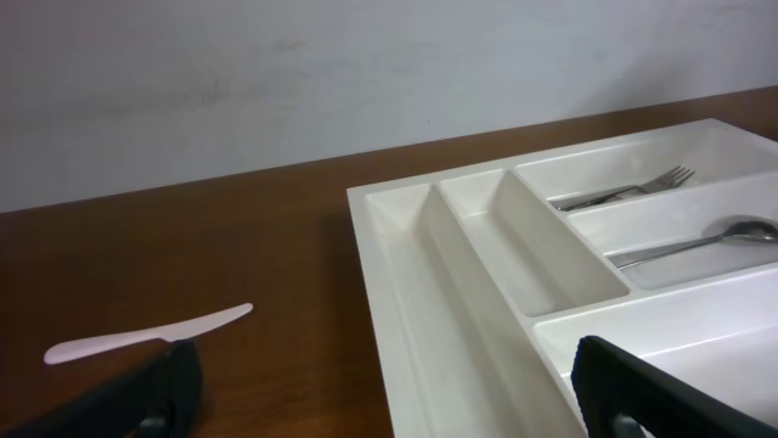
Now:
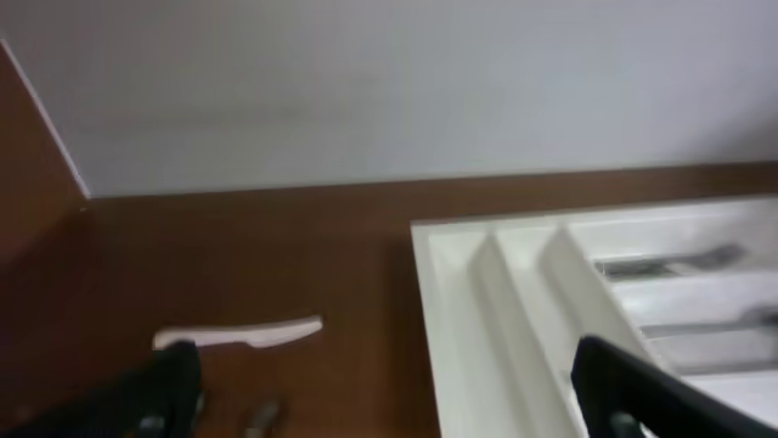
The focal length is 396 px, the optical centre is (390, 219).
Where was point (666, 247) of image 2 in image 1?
[618, 179]
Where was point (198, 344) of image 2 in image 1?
[103, 350]
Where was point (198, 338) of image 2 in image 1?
[103, 345]
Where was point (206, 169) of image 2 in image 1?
[117, 169]
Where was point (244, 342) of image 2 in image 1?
[159, 338]
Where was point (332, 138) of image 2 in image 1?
[256, 117]
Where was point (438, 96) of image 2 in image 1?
[364, 58]
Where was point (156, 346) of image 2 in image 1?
[50, 361]
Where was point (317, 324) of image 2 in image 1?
[247, 309]
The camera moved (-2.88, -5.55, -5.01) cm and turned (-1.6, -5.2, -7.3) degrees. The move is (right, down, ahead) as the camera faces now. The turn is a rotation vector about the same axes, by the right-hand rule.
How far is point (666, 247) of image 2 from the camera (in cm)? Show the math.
In image 1: (618, 179)
Lens distortion: small
Without the rotation = (618, 179) rotated by (1.6, 5.2, 7.3) degrees = (673, 199)
Disparity in y = 199 − 247 = -48 px
Pixels from centre = 199 − 219 = -20 px
Depth = (focal length × move down − pixels from centre × move ahead) / disparity = (396 × (-5.55) − (-20) × (-5.01)) / (-48) = (-2197.8 − 100.2) / (-48) = -2298 / (-48) = 47.9 cm
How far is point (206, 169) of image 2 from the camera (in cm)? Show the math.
In image 1: (117, 169)
Lens distortion: small
Without the rotation = (117, 169) rotated by (1.6, 5.2, 7.3) degrees = (174, 130)
Disparity in y = 130 − 169 = -39 px
Pixels from centre = 130 − 219 = -89 px
Depth = (focal length × move down − pixels from centre × move ahead) / disparity = (396 × (-5.55) − (-89) × (-5.01)) / (-39) = (-2197.8 − 445.89) / (-39) = -2643.69 / (-39) = 67.8 cm
